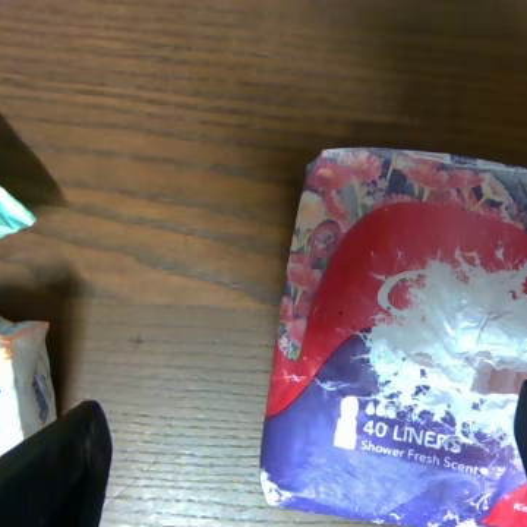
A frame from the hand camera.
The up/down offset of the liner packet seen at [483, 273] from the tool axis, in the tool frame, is 6 millimeters up.
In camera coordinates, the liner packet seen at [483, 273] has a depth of 148 millimeters.
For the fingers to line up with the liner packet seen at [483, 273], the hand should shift 57 millimeters to the right.
